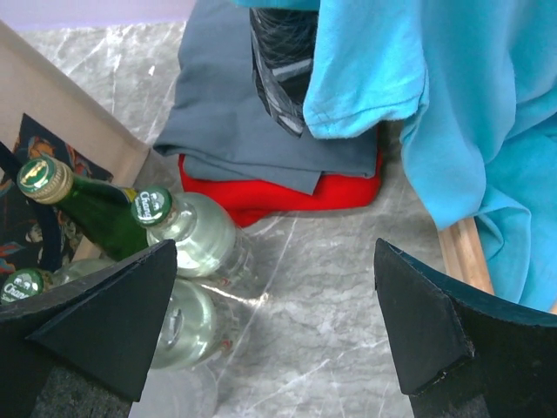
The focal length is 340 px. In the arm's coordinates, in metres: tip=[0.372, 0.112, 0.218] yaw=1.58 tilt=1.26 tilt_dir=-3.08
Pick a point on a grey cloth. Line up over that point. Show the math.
Grey cloth: at (219, 124)
Spot straight below the gripper: (313, 303)
Offset right in the image: about -0.092 m
Offset up in the image: about 0.184 m
Image right, in the arm's axes = (cos(yaw), sin(yaw)) = (cos(1.58), sin(1.58)) = (-0.009, 1.000)
Image up, in the arm's axes = (-sin(yaw), cos(yaw)) = (-1.000, -0.009)
Move = offset right * image right + offset up * image up = -0.092 * (-0.009, 1.000) + 0.184 * (-1.000, -0.009) = (-0.183, -0.094) m
Target = tip + move = (0.372, 0.112) + (-0.183, -0.094) = (0.189, 0.018) m
Length of the move = sqrt((-0.183)^2 + (-0.094)^2) = 0.206 m
Lined up already (within 0.02 m)? 0.206 >= 0.02, so no
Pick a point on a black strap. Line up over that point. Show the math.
Black strap: at (50, 260)
Spot straight below the gripper: (313, 303)
Offset right in the image: about -0.192 m
Offset up in the image: about 0.020 m
Image right, in the arm's axes = (cos(yaw), sin(yaw)) = (cos(1.58), sin(1.58)) = (-0.009, 1.000)
Image up, in the arm's axes = (-sin(yaw), cos(yaw)) = (-1.000, -0.009)
Move = offset right * image right + offset up * image up = -0.192 * (-0.009, 1.000) + 0.020 * (-1.000, -0.009) = (-0.018, -0.192) m
Target = tip + move = (0.372, 0.112) + (-0.018, -0.192) = (0.354, -0.080) m
Length of the move = sqrt((-0.018)^2 + (-0.192)^2) = 0.193 m
Lined up already (within 0.02 m)? 0.193 >= 0.02, so no
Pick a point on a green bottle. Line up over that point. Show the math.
Green bottle: at (97, 205)
Spot straight below the gripper: (313, 303)
Offset right in the image: about -0.142 m
Offset up in the image: about 0.053 m
Image right, in the arm's axes = (cos(yaw), sin(yaw)) = (cos(1.58), sin(1.58)) = (-0.009, 1.000)
Image up, in the arm's axes = (-sin(yaw), cos(yaw)) = (-1.000, -0.009)
Move = offset right * image right + offset up * image up = -0.142 * (-0.009, 1.000) + 0.053 * (-1.000, -0.009) = (-0.052, -0.142) m
Target = tip + move = (0.372, 0.112) + (-0.052, -0.142) = (0.320, -0.030) m
Length of the move = sqrt((-0.052)^2 + (-0.142)^2) = 0.151 m
Lined up already (within 0.02 m)? 0.151 >= 0.02, so no
